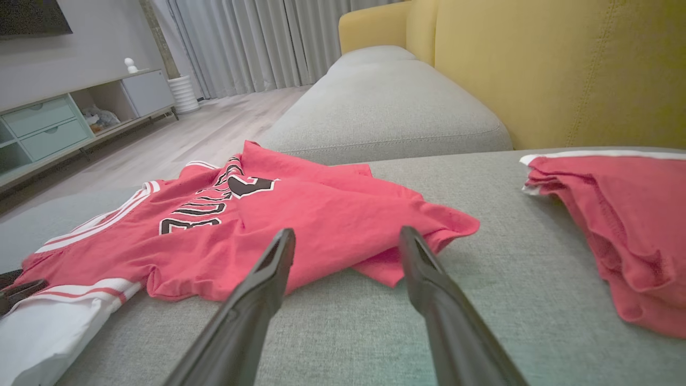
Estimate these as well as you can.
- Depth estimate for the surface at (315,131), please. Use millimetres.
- 561 mm
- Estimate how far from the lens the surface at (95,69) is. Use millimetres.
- 2106 mm
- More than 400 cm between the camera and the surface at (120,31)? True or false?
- False
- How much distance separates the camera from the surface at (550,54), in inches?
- 17.0 in
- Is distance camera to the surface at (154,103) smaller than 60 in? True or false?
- False
